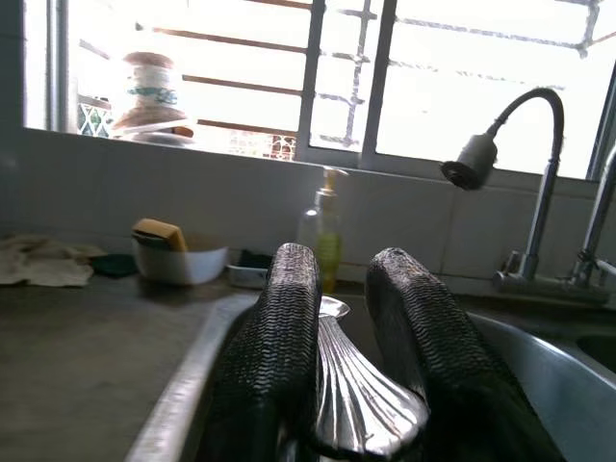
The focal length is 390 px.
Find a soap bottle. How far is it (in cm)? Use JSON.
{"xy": [320, 221], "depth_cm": 59.6}
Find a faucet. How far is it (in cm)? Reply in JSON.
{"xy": [467, 172], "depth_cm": 43.9}
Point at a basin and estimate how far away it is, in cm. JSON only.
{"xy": [570, 389], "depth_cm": 48.7}
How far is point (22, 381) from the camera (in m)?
0.307
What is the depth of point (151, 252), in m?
0.532
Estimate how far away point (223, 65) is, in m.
0.804
